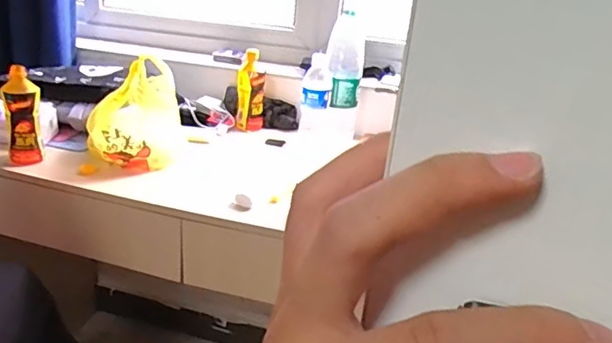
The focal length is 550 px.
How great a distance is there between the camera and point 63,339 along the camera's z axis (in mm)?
1054

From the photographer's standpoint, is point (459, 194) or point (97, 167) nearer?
point (459, 194)

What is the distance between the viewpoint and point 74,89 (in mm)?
1215

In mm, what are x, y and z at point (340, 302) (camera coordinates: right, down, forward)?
(9, 34, 144)

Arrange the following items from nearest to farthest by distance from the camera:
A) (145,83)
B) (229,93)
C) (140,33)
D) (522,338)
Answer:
(522,338) → (145,83) → (229,93) → (140,33)

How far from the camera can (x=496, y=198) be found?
13.1 cm

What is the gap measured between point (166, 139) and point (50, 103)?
10.72 inches

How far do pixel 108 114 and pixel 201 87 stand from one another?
37.3 cm

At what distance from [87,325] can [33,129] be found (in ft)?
3.204

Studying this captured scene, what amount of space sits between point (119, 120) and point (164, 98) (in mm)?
108

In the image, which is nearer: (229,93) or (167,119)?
(167,119)

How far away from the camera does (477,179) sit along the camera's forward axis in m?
0.130

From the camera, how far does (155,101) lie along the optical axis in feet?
3.598

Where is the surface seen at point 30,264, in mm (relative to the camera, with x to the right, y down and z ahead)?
(-620, 208, 1187)

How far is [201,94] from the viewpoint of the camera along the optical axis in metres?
1.411

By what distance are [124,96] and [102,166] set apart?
0.148 metres

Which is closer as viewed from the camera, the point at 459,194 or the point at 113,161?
the point at 459,194

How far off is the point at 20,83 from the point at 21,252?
0.403 m

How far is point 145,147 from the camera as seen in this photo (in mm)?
1080

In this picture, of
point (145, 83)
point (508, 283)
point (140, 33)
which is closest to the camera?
point (508, 283)

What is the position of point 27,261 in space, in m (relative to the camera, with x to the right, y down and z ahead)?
(-0.625, 0.202, 1.181)

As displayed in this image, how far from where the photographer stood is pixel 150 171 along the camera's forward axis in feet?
3.652

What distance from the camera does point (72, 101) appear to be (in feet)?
3.991
